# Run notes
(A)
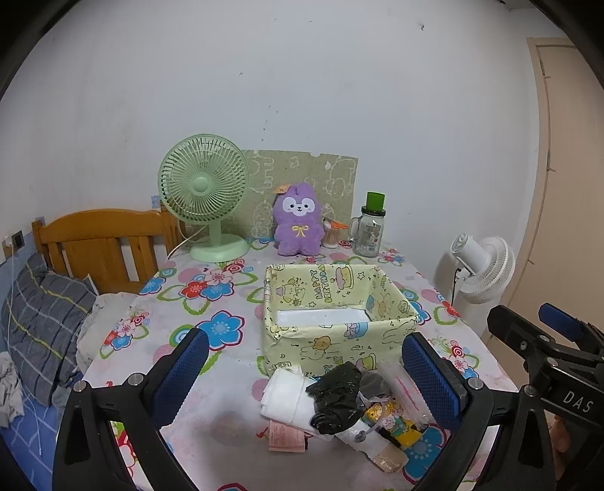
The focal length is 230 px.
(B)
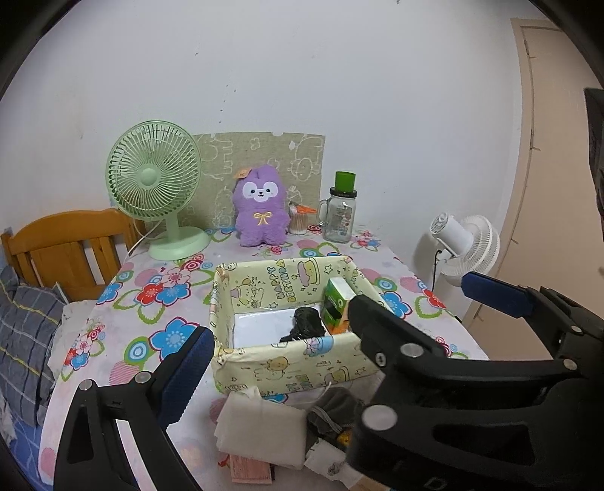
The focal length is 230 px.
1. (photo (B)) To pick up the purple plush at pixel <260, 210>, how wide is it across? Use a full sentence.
The width across the purple plush at pixel <260, 210> works out to 140 mm.
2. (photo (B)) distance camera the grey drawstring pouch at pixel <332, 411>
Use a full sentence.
In camera coordinates, the grey drawstring pouch at pixel <332, 411> has a depth of 193 mm.
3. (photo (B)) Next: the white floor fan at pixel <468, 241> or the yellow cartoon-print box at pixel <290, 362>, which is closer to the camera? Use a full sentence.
Of the white floor fan at pixel <468, 241> and the yellow cartoon-print box at pixel <290, 362>, the one in front from the camera's view is the yellow cartoon-print box.
